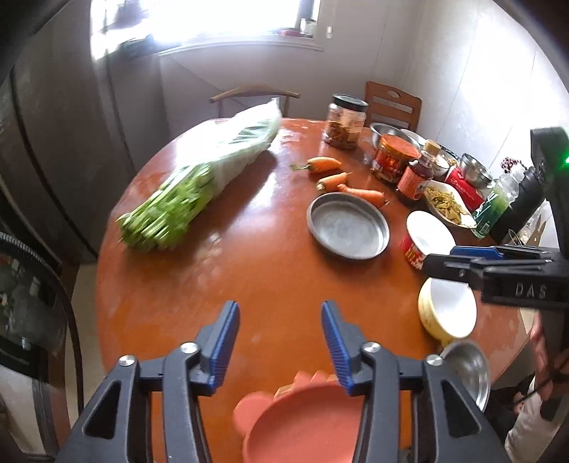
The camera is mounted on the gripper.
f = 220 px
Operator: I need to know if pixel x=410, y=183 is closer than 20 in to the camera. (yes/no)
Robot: Yes
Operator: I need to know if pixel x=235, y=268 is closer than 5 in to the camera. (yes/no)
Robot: No
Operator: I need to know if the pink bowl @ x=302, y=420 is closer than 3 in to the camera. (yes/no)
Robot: No
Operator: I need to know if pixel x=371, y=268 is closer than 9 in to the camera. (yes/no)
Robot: No
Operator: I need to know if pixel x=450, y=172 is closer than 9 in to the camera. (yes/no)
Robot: No
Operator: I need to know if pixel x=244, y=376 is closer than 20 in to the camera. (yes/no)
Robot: Yes
